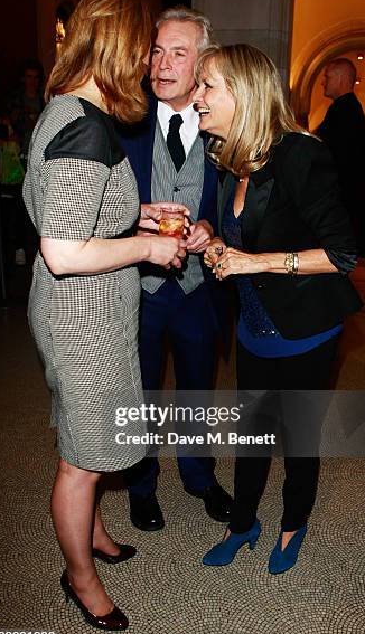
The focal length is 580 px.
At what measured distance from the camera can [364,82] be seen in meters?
12.6

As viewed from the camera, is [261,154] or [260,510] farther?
[260,510]

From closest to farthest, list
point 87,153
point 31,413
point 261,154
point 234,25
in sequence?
1. point 87,153
2. point 261,154
3. point 31,413
4. point 234,25

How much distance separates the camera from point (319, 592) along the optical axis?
6.31 ft

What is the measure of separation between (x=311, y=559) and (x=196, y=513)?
50 cm

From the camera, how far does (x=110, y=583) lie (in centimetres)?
195

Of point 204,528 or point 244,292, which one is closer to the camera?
point 244,292

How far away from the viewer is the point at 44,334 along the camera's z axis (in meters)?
1.50

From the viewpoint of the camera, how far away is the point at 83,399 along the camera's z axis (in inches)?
59.6

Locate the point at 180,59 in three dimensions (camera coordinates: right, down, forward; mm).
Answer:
(-6, -911, 2047)

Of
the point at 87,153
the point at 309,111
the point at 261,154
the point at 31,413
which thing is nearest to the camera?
the point at 87,153

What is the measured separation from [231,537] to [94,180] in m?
1.38

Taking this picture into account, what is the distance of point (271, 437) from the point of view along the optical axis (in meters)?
2.05

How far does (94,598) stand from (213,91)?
153 centimetres

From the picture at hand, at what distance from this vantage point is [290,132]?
166 centimetres

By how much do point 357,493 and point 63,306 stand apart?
1.67 metres

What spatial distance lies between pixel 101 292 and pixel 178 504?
129 centimetres

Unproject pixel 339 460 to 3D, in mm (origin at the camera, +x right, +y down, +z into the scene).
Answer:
(751, 684, 2784)

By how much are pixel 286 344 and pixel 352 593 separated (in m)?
0.86

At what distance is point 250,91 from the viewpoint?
162 cm

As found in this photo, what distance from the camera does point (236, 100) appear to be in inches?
64.3

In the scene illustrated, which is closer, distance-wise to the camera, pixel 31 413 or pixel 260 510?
pixel 260 510

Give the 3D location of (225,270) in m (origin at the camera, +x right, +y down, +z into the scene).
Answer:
(0.13, -0.14, 1.70)
